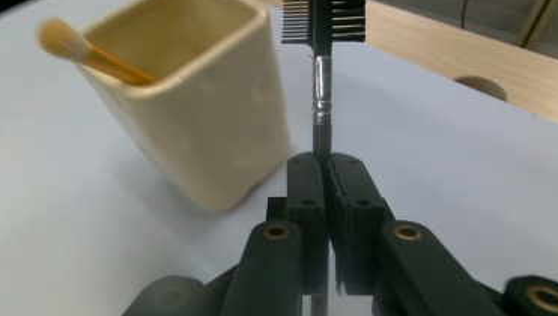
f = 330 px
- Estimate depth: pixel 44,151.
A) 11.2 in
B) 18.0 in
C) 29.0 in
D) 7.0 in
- A) 11.2 in
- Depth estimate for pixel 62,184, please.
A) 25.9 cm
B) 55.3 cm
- A) 25.9 cm
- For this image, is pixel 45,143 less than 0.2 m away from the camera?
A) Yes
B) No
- B) No
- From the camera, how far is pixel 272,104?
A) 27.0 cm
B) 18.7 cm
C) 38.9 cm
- B) 18.7 cm
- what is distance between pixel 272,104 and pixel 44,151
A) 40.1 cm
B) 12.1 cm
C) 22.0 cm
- C) 22.0 cm
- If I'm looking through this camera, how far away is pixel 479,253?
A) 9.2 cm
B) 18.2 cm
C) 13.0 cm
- B) 18.2 cm
